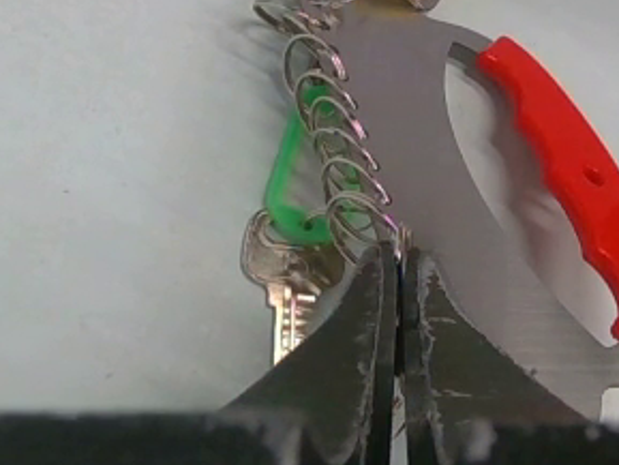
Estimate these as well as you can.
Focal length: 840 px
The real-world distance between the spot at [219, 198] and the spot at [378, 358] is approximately twelve centimetres.
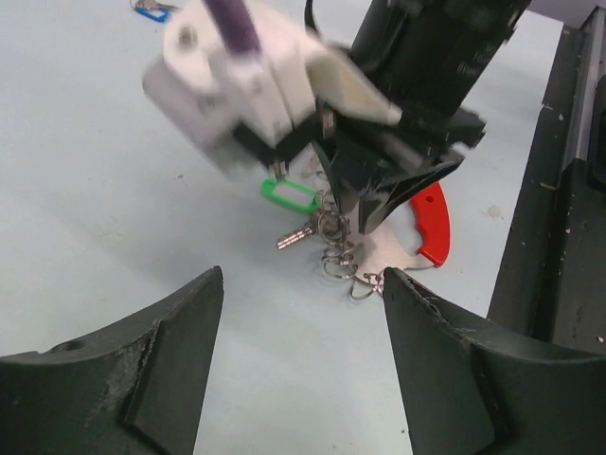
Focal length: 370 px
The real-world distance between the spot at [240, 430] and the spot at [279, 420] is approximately two centimetres.
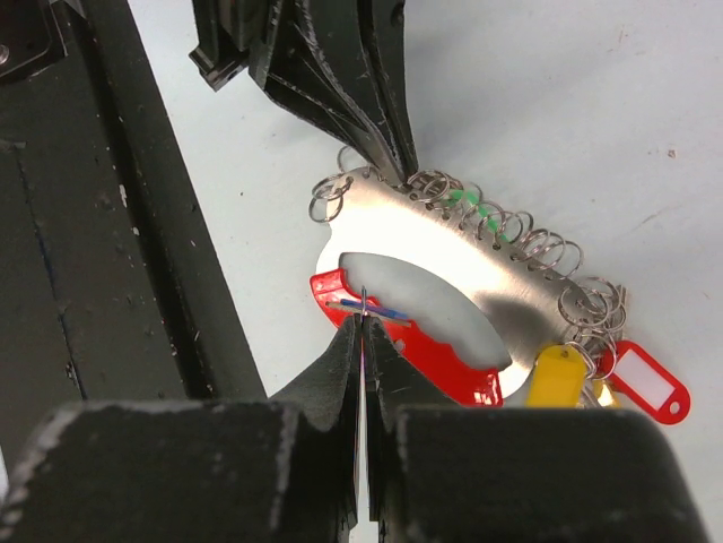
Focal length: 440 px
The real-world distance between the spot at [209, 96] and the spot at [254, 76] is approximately nine centimetres.
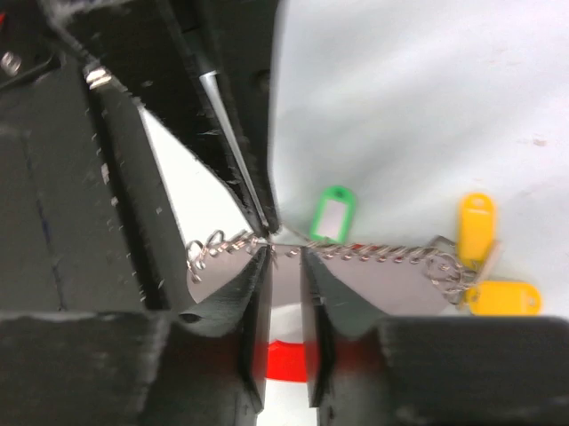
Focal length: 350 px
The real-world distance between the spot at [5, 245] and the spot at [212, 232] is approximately seventeen centimetres.
